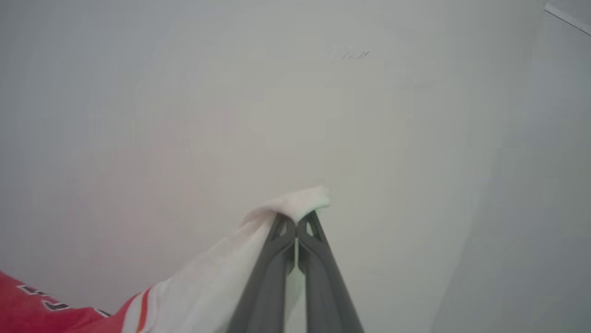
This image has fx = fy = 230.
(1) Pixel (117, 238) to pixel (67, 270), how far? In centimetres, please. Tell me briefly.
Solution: The 3D distance between pixel (117, 238) and pixel (67, 270) comes to 7.5 cm.
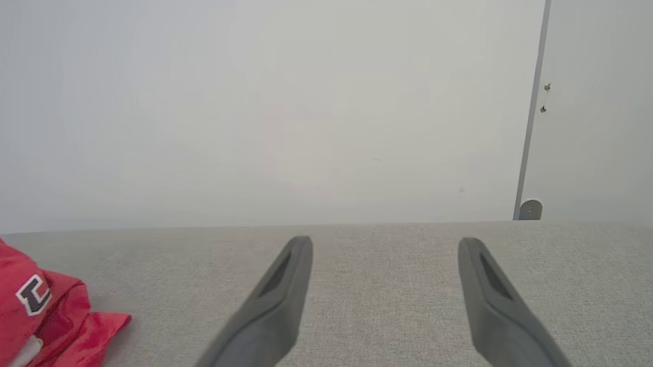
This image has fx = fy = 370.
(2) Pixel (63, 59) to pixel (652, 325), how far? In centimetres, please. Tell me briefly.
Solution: The 3D distance between pixel (63, 59) and pixel (652, 325) comes to 81.7 cm.
